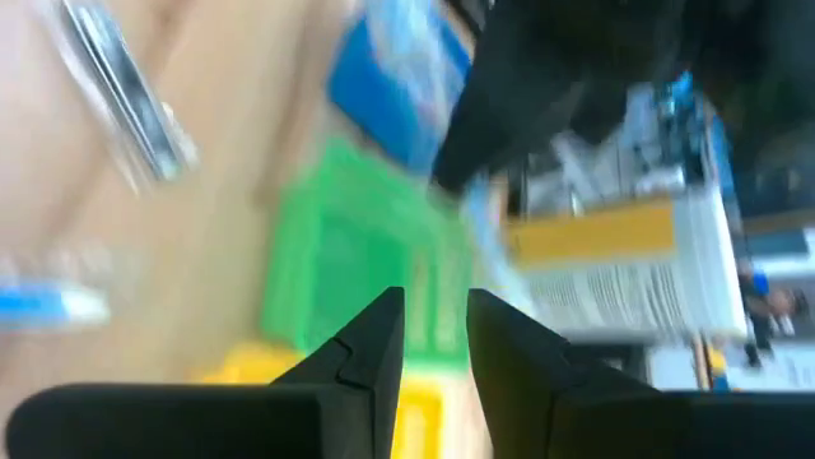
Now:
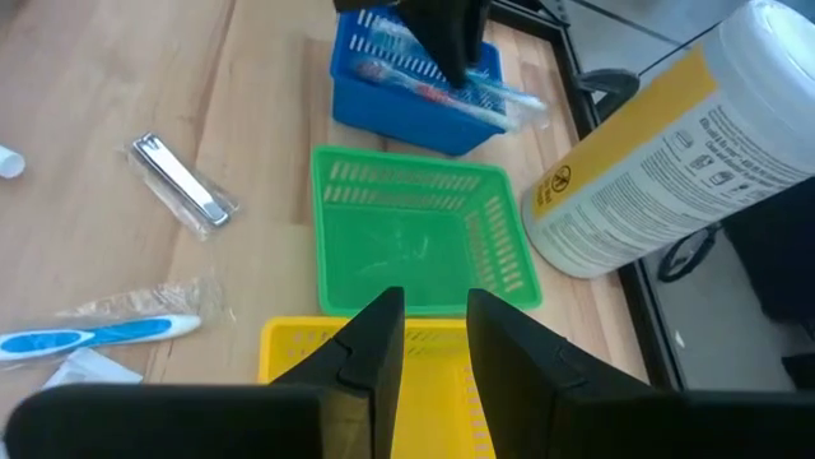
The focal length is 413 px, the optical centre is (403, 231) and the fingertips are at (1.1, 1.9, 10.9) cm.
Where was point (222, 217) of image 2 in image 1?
[169, 169]
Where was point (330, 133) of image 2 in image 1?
[317, 107]
